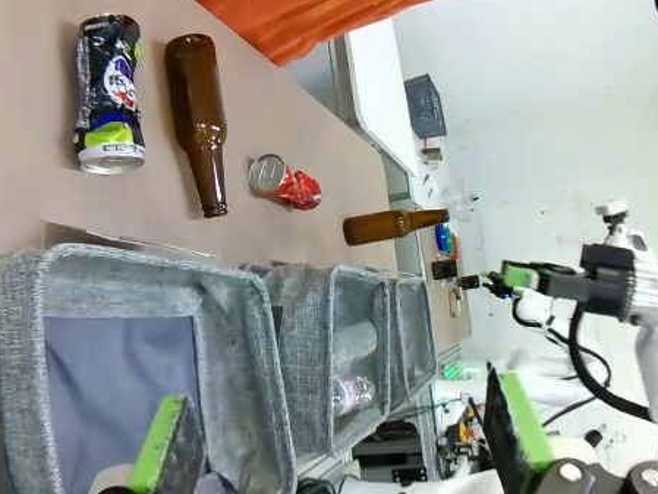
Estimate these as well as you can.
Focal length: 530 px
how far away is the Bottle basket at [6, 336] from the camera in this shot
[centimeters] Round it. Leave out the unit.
26
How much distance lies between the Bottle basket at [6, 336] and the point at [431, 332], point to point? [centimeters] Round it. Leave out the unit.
101
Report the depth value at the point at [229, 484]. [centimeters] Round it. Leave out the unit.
48
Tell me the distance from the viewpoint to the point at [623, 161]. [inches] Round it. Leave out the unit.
131
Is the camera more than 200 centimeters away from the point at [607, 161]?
yes
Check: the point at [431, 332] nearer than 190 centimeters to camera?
yes
